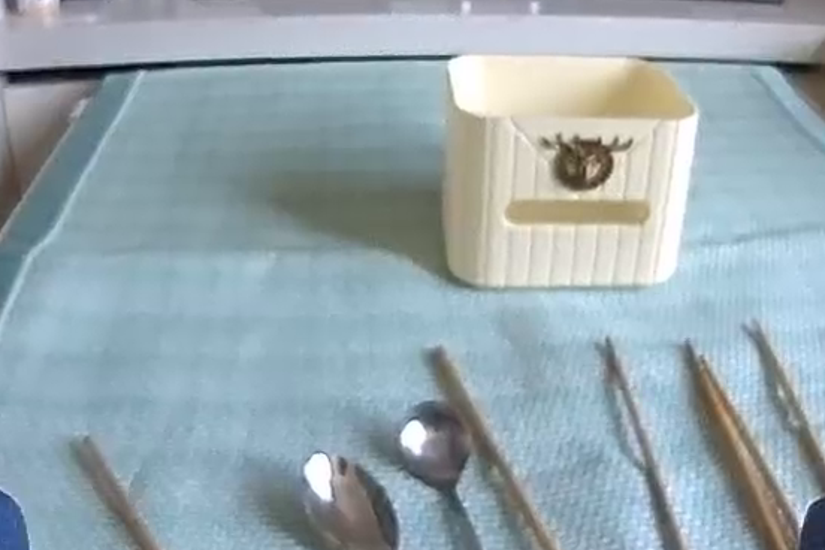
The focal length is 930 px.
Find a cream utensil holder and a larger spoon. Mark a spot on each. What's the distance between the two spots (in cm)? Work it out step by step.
Cream utensil holder: at (568, 156), depth ≈ 58.7 cm
Larger spoon: at (353, 520), depth ≈ 42.4 cm
Gap across the image ≈ 22.6 cm
Depth gap = 58.7 - 42.4 = 16.3 cm
Total distance = √(gap across the image² + depth gap²) = √(22.6² + 16.3²) = 27.9 cm
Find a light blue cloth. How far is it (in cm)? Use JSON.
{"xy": [220, 284], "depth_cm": 63.8}
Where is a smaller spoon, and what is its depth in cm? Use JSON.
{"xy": [435, 446], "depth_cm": 47.3}
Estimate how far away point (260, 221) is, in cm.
72.0
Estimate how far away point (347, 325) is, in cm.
60.0
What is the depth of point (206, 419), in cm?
51.5
